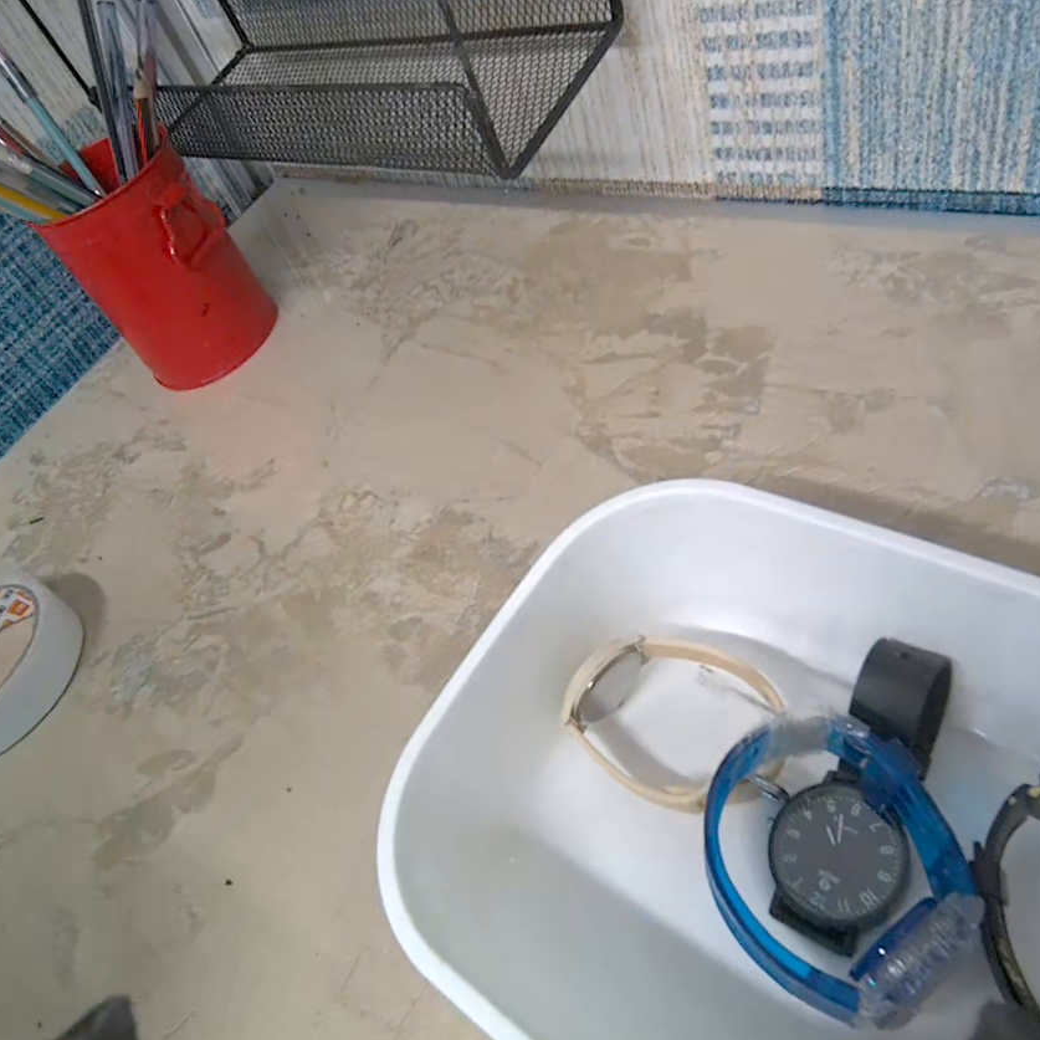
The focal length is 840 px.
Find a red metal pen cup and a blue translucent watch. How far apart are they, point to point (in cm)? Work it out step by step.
Red metal pen cup: at (150, 256), depth ~ 48.1 cm
Blue translucent watch: at (930, 939), depth ~ 21.2 cm
Difference across the image ~ 41.8 cm
Depth difference = 48.1 - 21.2 = 26.9 cm
Straight-line distance = sqrt(difference across the image**2 + depth difference**2) = sqrt(41.8**2 + 26.9**2) = 49.7 cm
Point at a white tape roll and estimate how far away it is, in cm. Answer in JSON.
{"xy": [1, 696], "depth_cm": 39.6}
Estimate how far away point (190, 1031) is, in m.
0.299
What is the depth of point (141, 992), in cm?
31.4
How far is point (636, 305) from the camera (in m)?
0.450
